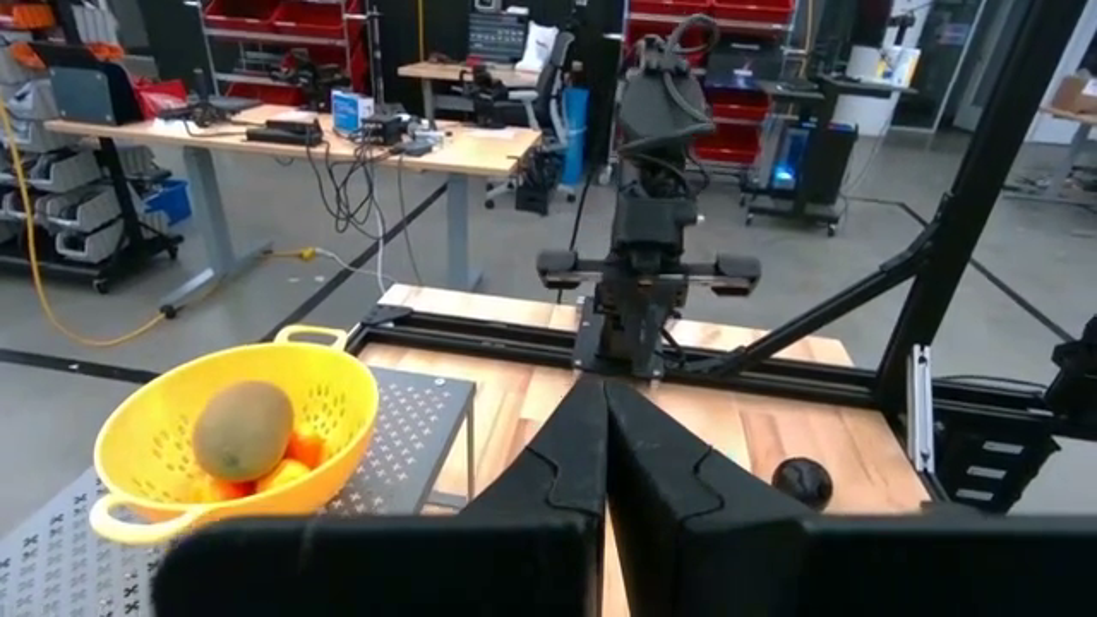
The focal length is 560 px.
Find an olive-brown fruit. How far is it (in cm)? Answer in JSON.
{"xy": [245, 419], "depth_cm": 31.4}
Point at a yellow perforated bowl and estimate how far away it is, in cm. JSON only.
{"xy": [146, 468], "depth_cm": 32.7}
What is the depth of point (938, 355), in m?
2.46
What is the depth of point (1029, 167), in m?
4.97
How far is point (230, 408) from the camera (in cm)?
31.5
